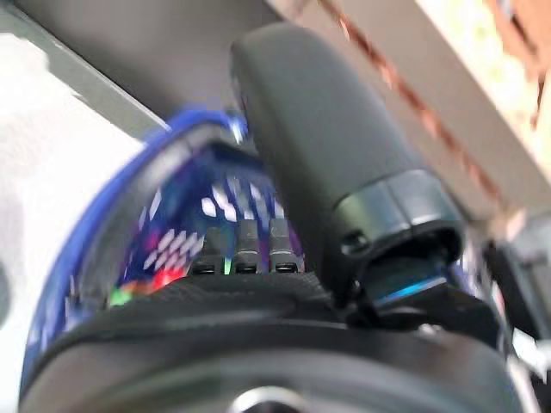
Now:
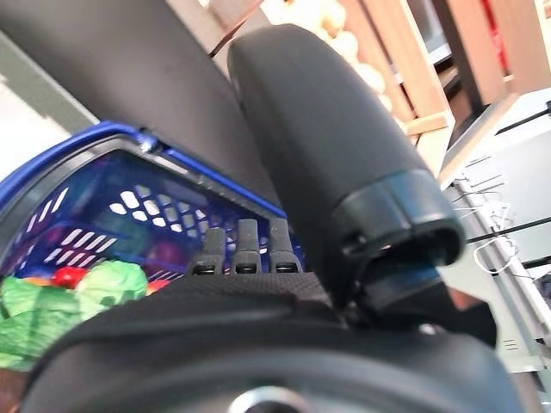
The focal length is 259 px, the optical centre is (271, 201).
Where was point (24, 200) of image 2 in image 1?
[129, 211]
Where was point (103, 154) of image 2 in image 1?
[196, 146]
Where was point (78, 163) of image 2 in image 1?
[174, 160]
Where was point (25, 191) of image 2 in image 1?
[128, 200]
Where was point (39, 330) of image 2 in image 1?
hidden
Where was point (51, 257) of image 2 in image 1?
[149, 264]
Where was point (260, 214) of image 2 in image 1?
hidden
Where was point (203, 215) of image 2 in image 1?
hidden
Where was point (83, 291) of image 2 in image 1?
hidden
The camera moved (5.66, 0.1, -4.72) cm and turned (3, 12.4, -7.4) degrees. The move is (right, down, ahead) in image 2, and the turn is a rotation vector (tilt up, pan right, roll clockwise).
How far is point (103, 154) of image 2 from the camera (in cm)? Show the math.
Same point in image 1: (196, 146)
Lens distortion: small
With the camera's turn undone = (196, 146) rotated by (-3, -12.4, 7.4) degrees = (139, 142)
Shift in x = 139 − 103 = 36 px
Pixels from centre = 139 − 271 = -132 px
Depth = (focal length × move right − pixels from centre × move ahead) ÷ shift = (259 × 5.66 − (-132) × (-4.72)) ÷ 36 = (1465.94 − 623.04) ÷ 36 = 842.9 ÷ 36 = 23.4 cm
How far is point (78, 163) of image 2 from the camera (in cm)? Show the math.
Same point in image 1: (174, 160)
Lens distortion: small
With the camera's turn undone = (174, 160) rotated by (-3, -12.4, 7.4) degrees = (111, 153)
Shift in x = 111 − 78 = 33 px
Pixels from centre = 111 − 271 = -160 px
Depth = (focal length × move right − pixels from centre × move ahead) ÷ shift = (259 × 5.66 − (-160) × (-4.72)) ÷ 33 = (1465.94 − 755.2) ÷ 33 = 710.74 ÷ 33 = 21.5 cm
